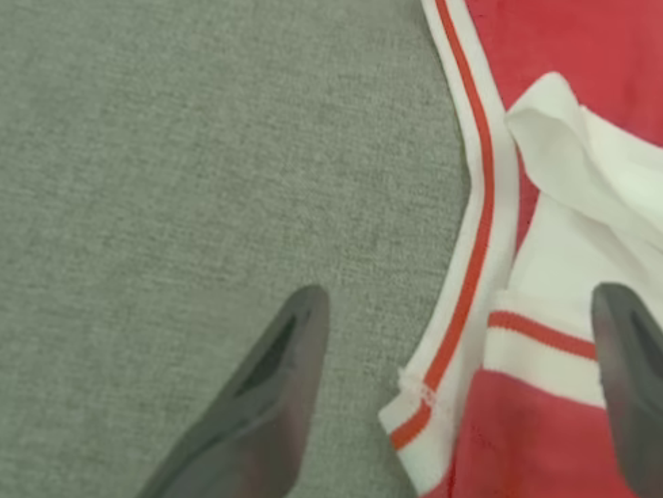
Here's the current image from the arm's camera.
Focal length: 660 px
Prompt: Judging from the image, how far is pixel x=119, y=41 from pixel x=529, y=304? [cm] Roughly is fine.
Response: Around 14 centimeters, point to point.

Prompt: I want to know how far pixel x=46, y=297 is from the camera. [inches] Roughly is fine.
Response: Looks like 6 inches.

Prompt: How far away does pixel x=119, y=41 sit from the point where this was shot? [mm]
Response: Around 198 millimeters.

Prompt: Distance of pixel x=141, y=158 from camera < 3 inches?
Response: No

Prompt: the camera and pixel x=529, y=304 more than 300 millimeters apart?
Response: No

